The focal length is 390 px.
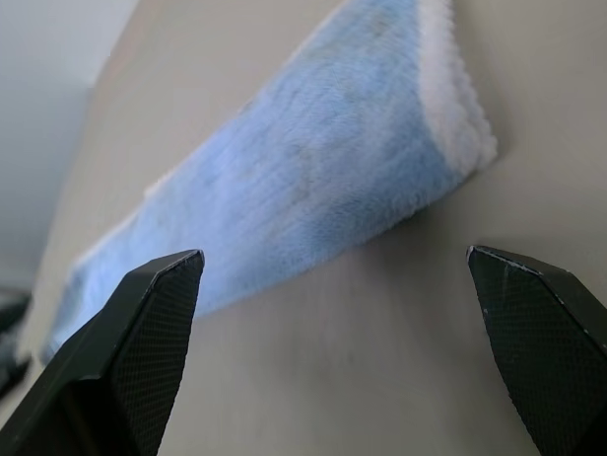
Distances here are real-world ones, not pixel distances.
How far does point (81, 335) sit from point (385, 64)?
11.2 centimetres

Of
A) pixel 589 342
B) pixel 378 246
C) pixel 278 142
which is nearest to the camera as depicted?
pixel 589 342

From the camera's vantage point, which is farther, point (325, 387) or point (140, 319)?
point (325, 387)

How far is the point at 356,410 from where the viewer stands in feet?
0.356

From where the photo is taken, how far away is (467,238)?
100 millimetres

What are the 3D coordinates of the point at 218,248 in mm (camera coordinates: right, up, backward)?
(-41, -10, -186)

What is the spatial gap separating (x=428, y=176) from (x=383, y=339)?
0.046 metres

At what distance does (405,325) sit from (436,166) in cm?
4.3

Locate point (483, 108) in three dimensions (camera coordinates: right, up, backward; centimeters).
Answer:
(4.6, 3.1, -10.1)

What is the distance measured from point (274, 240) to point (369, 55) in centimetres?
7.4

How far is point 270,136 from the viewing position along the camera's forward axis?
172mm

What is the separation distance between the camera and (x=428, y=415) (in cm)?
9.3

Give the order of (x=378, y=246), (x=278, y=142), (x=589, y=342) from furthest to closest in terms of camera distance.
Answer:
(x=278, y=142)
(x=378, y=246)
(x=589, y=342)

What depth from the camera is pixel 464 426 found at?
8.7 centimetres

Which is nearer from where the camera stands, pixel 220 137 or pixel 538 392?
pixel 538 392

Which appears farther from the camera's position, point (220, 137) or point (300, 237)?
point (220, 137)

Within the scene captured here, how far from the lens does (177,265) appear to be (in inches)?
3.35

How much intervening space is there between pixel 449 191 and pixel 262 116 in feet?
0.346

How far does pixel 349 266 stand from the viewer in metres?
0.121

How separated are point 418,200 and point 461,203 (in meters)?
0.012

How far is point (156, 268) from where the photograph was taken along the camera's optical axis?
0.079m

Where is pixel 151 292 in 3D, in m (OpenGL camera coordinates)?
(-0.028, -0.012, -0.070)

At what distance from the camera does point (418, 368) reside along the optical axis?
3.87 inches
